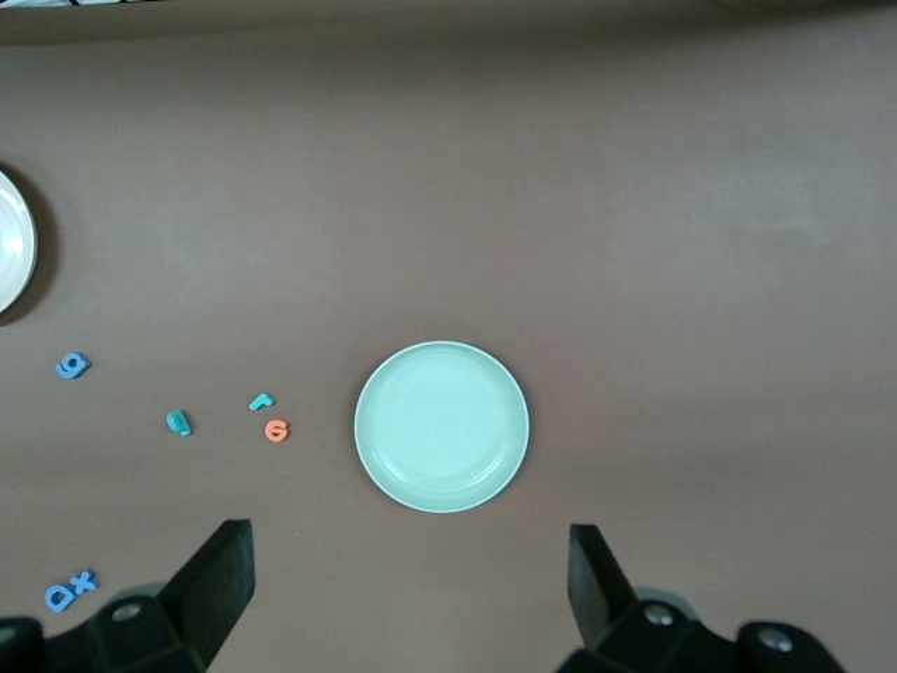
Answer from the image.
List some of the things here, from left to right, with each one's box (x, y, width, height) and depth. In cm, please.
white plate: [0, 172, 36, 141]; 60.9 cm
blue plastic letter: [45, 585, 29, 28]; 65.1 cm
blue plastic letter: [70, 569, 28, 27]; 64.9 cm
orange plastic number: [265, 419, 25, 24]; 63.8 cm
turquoise plate: [355, 342, 173, 171]; 63.8 cm

